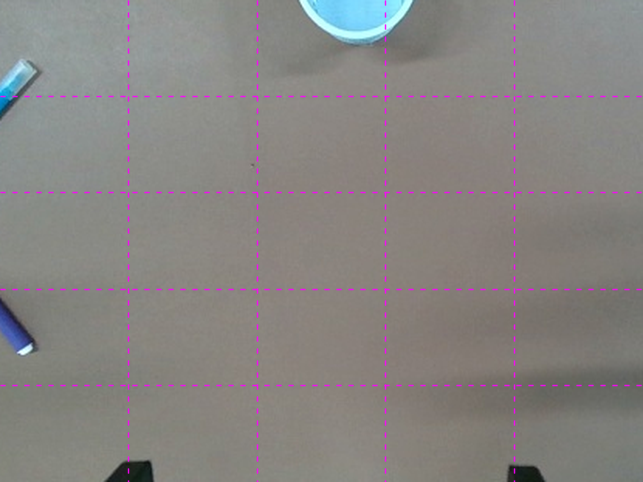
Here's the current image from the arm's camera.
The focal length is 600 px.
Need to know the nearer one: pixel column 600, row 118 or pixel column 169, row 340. pixel column 600, row 118
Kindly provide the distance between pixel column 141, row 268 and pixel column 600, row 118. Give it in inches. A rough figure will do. about 18in
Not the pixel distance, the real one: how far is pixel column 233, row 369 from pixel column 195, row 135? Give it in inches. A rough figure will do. about 9in
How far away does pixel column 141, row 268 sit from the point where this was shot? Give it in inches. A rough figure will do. about 24in
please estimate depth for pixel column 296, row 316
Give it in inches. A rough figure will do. about 24in
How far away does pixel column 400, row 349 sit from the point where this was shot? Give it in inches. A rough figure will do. about 24in
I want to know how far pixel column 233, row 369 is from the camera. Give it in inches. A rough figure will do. about 25in
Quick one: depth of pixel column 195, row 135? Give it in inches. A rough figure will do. about 22in
